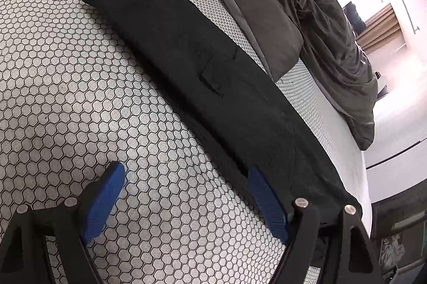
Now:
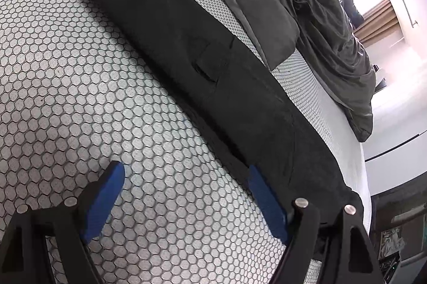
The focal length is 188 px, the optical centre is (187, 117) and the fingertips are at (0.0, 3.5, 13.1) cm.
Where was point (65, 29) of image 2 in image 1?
[68, 42]
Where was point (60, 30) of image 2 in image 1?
[63, 43]
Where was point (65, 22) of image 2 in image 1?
[69, 34]
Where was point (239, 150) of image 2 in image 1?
[239, 157]
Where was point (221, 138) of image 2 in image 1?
[222, 147]
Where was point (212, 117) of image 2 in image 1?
[214, 127]
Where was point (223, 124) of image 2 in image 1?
[224, 133]
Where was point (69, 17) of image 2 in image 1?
[72, 29]
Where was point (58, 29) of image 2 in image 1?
[62, 42]
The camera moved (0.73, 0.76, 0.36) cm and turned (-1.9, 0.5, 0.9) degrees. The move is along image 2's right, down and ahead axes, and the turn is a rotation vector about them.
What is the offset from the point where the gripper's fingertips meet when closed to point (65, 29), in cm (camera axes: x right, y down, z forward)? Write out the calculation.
In image 1: (68, 42)
Lens distortion: too large to triangulate
Depth ~ 14.3 cm
Right of the camera ~ -12.1 cm
Down from the camera ~ -8.8 cm
From the fingertips = (right, down, depth) - fingertips = (-12.1, -8.8, 14.3) - (0.0, 3.5, 13.1) = (-12.1, -12.3, 1.2) cm
Between the fingers? no
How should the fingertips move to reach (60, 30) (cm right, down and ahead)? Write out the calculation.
In image 1: (63, 43)
Lens distortion: too large to triangulate
Depth ~ 14.0 cm
Right of the camera ~ -12.6 cm
Down from the camera ~ -8.6 cm
From the fingertips = (right, down, depth) - fingertips = (-12.6, -8.6, 14.0) - (0.0, 3.5, 13.1) = (-12.6, -12.1, 0.9) cm
Between the fingers? no
